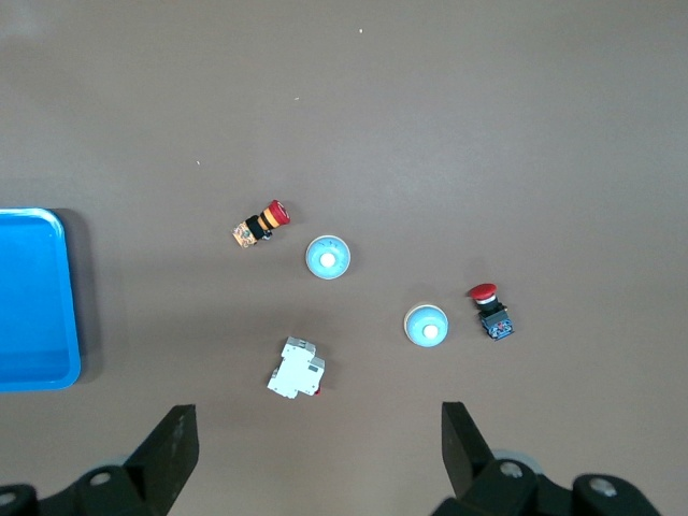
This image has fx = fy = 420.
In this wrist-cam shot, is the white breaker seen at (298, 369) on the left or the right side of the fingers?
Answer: left
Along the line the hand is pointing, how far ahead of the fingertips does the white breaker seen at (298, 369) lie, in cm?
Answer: 41.8
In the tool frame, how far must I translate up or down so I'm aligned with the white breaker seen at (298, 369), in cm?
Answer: 14.6 down
